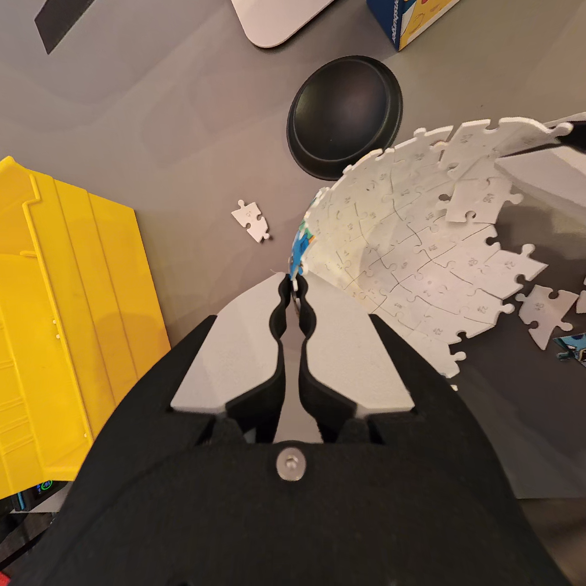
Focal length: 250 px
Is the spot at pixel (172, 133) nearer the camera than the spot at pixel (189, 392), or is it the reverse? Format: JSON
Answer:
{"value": "spot at pixel (189, 392)"}
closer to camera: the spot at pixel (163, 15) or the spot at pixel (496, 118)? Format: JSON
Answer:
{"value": "spot at pixel (496, 118)"}
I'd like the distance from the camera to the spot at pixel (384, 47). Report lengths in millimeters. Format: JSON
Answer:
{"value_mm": 184}
